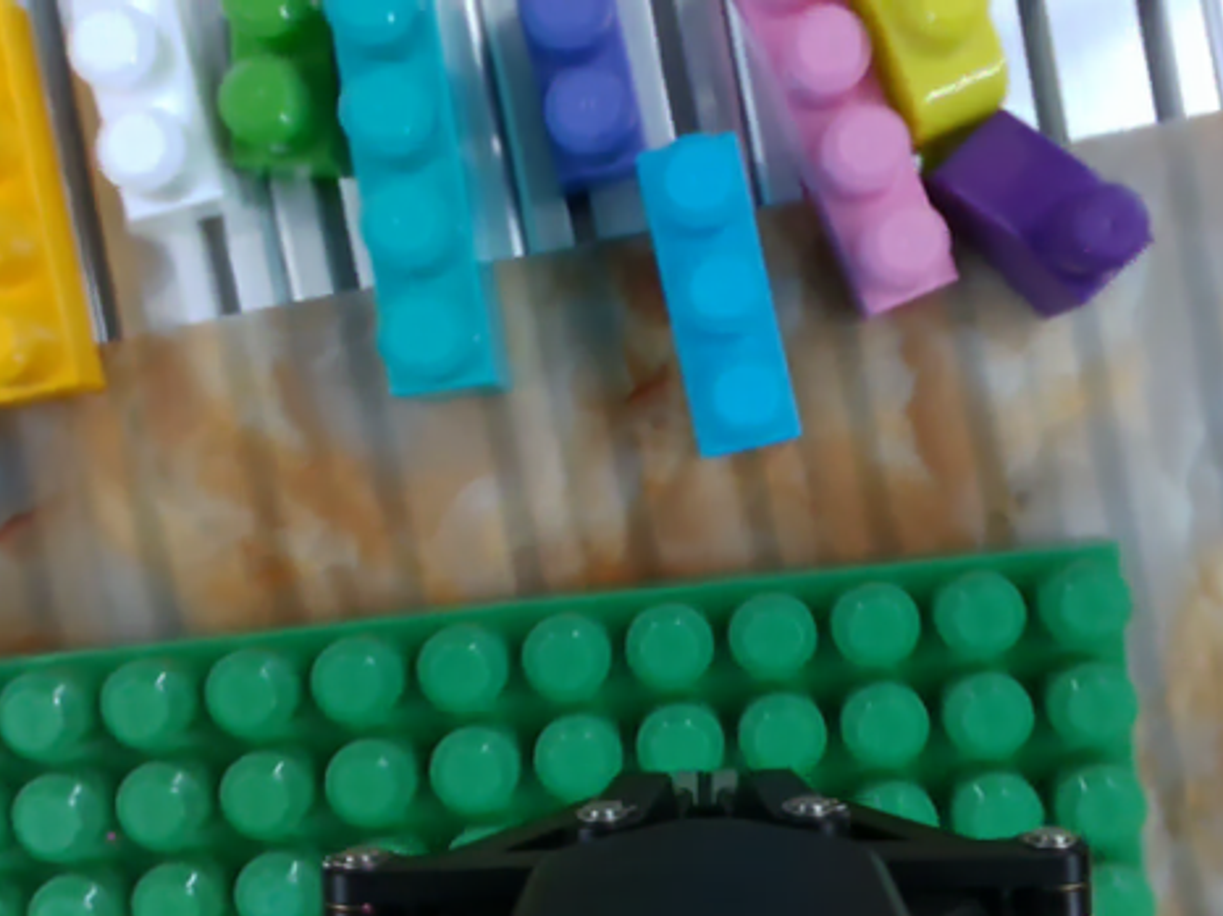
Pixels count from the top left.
(1) Between the blue four-stud brick @ (694,185) and the purple block @ (1056,224), which has the larger pixel column number, counting from the image's left edge: the purple block @ (1056,224) or the blue four-stud brick @ (694,185)?
Solution: the purple block
(2) From the camera's view, to catch the pink block @ (888,227) before it topples sideways into the blue four-stud brick @ (694,185), put the support on its left or right side?
Solution: left
(3) Suppose you stand behind the camera facing the same way. Which shoulder, left or right, is the pink block @ (888,227) farther from?
Solution: left
